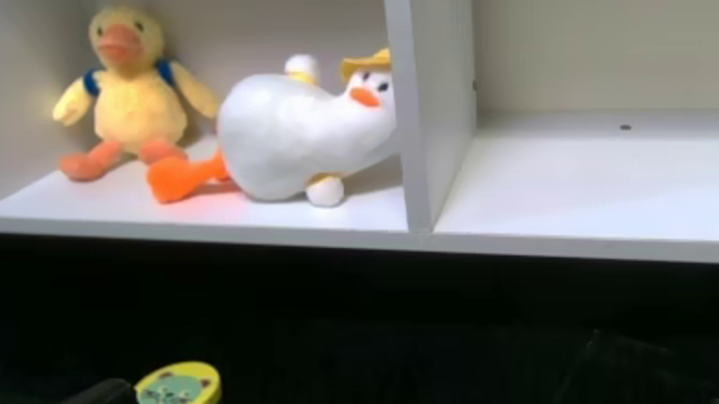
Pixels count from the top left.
Q1. Where along the depth axis is the spot at pixel 648,201, counting from the camera? Measure in centimeters. Leave out the unit.
A1. 31

Q2. Does the camera see the yellow duck plush located at 125,89 from a shorter distance than the white duck plush located at 306,136?
A2. No

Q3. Guess how far the spot at pixel 11,188 is from the lens. Measure in centimeters. Leave out the unit.
A3. 44

